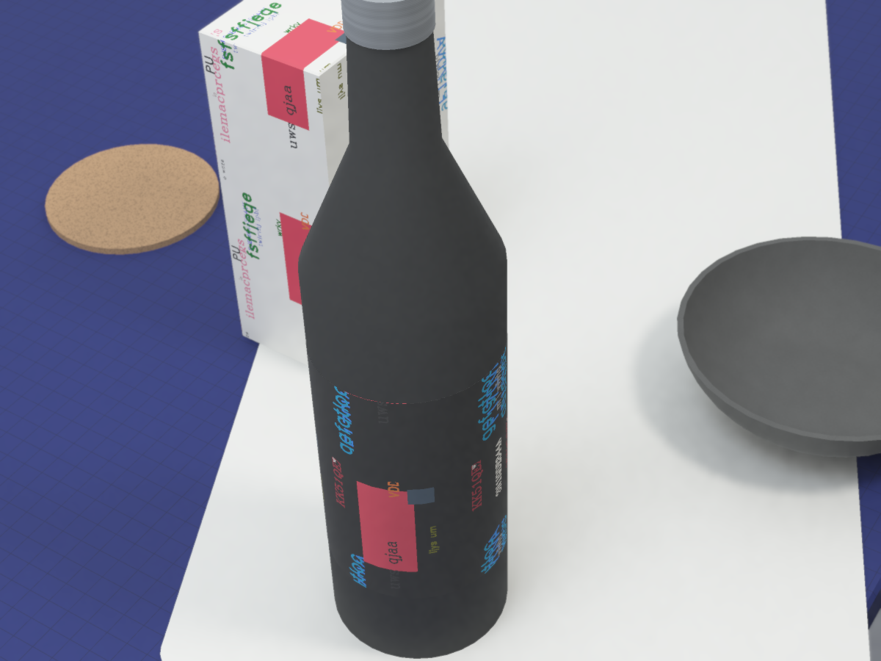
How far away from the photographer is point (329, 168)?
0.732 m

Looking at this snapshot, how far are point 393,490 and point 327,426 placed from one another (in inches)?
1.37

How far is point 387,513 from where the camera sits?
0.635 metres

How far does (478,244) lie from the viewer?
0.576 metres

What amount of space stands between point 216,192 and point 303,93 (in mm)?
238

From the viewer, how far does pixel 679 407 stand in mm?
801

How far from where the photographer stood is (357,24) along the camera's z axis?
1.703 ft

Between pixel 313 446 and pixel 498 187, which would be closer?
pixel 313 446

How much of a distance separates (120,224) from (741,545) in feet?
1.293

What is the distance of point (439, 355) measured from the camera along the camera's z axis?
581 mm

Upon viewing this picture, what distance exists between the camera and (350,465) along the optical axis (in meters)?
0.626

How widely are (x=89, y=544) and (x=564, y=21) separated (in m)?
0.498

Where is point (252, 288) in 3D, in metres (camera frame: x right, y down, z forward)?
(-0.094, -0.021, 0.818)

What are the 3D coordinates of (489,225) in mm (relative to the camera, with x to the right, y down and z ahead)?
(17, -38, 588)

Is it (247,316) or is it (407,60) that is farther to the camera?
(247,316)

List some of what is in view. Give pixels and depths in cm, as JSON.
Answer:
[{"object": "bottle", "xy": [407, 357], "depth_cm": 57.9}]

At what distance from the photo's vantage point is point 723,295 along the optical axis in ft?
2.693

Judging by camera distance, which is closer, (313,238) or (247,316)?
(313,238)
